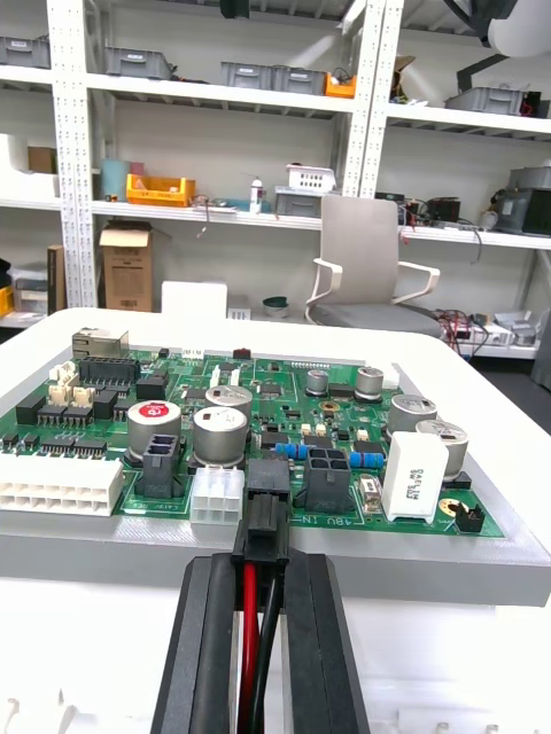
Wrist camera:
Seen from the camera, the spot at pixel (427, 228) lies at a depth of 2.512 meters.
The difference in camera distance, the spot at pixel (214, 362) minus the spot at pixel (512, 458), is -0.226 meters.
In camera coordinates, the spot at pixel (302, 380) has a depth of 0.244 meters.
